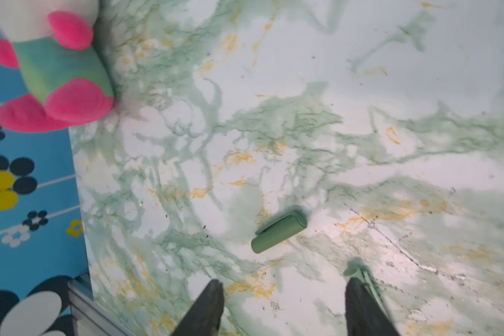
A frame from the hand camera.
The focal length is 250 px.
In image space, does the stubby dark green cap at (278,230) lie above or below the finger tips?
Above.
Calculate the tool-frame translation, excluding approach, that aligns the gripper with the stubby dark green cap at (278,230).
2 millimeters to the left, then 59 millimeters down.
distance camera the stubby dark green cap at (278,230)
Roughly 204 millimeters.
